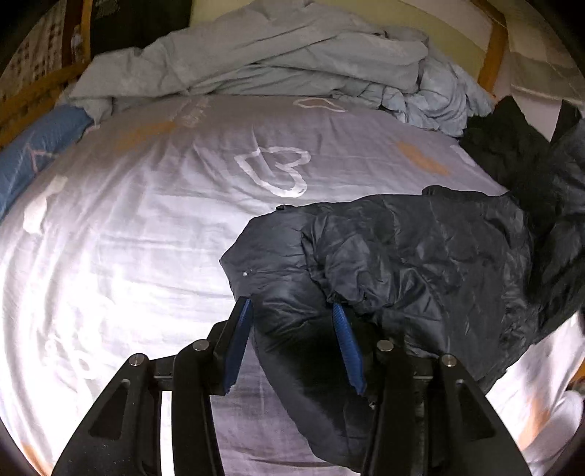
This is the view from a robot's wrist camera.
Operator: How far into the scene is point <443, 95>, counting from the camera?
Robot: About 20.1 inches from the camera.
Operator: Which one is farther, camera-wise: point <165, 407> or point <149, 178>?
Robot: point <149, 178>
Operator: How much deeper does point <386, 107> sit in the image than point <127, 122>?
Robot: Roughly 8.5 inches.
